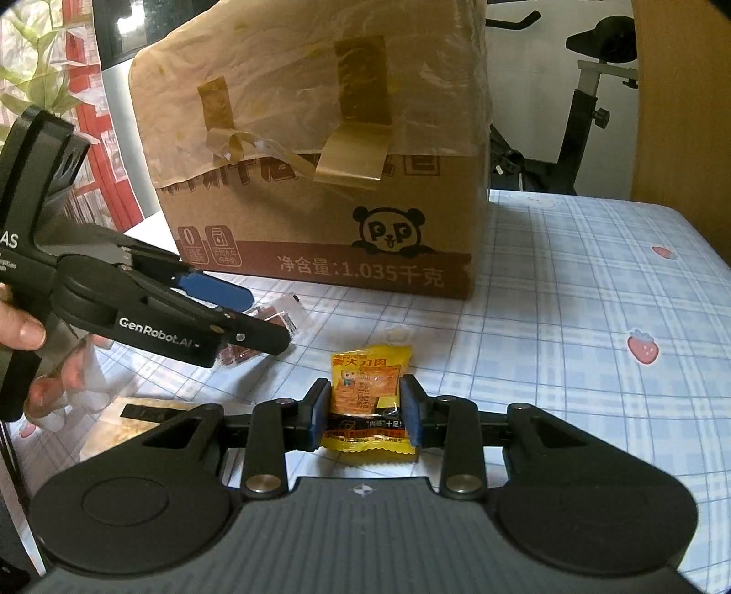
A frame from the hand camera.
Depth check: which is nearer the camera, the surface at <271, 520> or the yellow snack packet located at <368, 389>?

surface at <271, 520>

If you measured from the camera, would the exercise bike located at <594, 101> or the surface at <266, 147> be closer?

surface at <266, 147>

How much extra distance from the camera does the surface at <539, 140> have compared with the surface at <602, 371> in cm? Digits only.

89.1

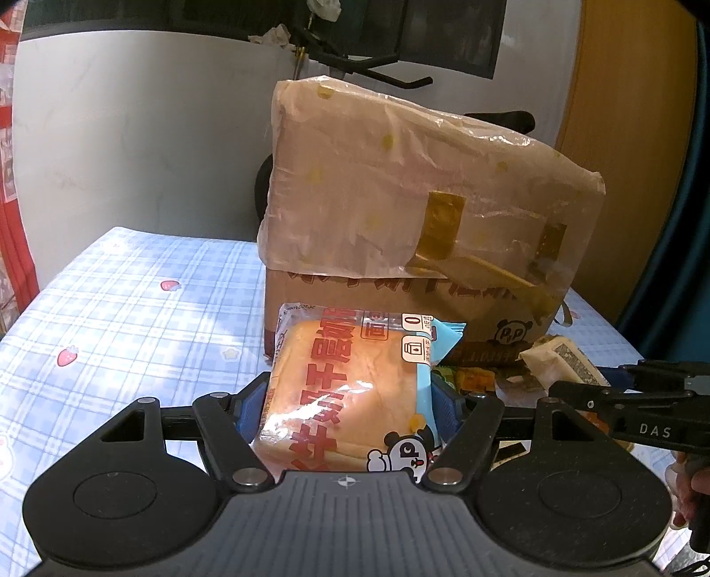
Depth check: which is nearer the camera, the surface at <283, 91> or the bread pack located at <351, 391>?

bread pack located at <351, 391>

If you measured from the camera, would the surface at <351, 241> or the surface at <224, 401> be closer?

surface at <224, 401>

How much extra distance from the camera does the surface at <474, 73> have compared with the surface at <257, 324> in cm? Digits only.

68.7

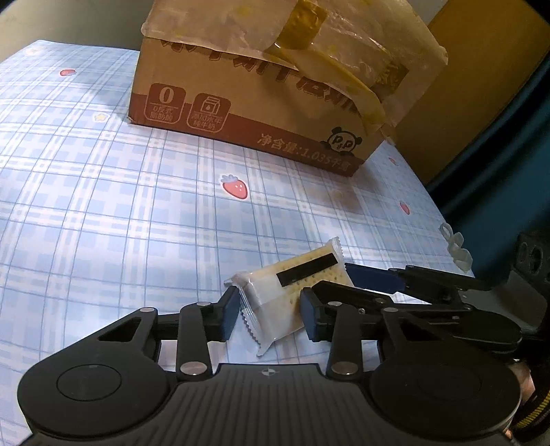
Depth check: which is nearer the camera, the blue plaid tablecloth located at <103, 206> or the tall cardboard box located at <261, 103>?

blue plaid tablecloth

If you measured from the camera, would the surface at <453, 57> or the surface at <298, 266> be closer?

surface at <298, 266>

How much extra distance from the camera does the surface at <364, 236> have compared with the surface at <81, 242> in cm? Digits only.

14.5

